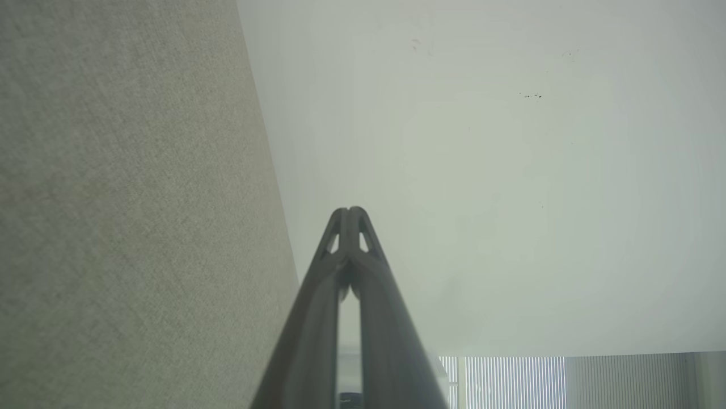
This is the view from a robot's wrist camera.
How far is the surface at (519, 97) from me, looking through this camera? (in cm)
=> Depth: 55.4 centimeters.
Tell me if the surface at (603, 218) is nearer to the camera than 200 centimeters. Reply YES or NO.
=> YES
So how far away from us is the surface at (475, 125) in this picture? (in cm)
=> I'd estimate 58.8 centimeters.
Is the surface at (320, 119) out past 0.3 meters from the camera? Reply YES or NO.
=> YES
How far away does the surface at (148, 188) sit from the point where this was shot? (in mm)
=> Depth: 162 millimeters.
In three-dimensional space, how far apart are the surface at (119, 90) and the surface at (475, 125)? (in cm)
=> ~59.0 centimeters
